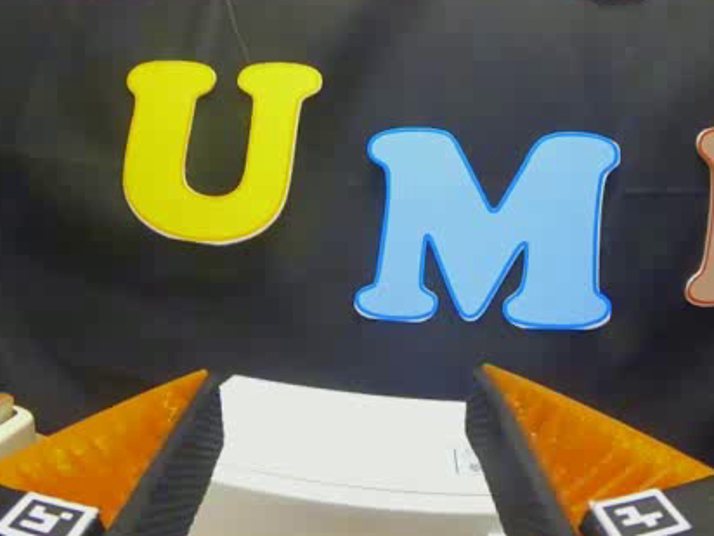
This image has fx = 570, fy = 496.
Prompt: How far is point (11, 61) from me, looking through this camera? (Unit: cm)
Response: About 79.1 cm.

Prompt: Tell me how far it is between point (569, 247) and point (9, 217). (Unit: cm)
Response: About 83.9 cm.

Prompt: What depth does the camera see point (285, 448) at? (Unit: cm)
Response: About 49.7 cm.

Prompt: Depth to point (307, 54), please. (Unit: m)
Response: About 0.753 m.

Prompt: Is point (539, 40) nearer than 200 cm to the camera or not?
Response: Yes.

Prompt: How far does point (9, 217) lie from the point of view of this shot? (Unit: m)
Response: About 0.796 m.

